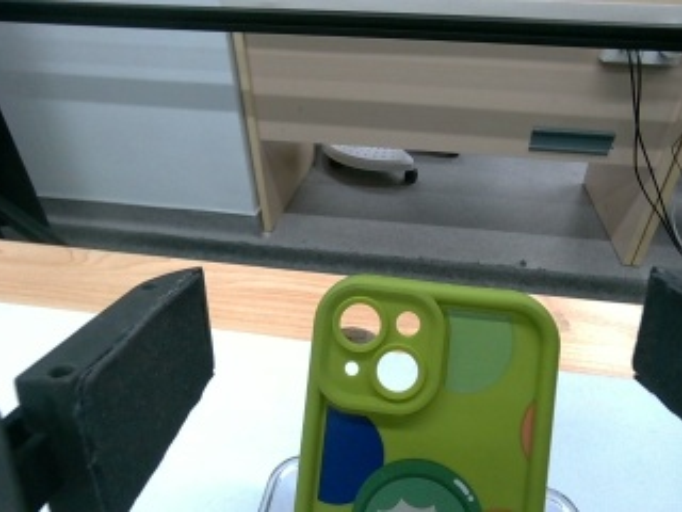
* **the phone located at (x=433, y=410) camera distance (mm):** 145
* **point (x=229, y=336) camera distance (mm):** 316
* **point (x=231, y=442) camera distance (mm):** 251
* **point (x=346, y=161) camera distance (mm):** 1853
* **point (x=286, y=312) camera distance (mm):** 346
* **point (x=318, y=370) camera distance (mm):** 149
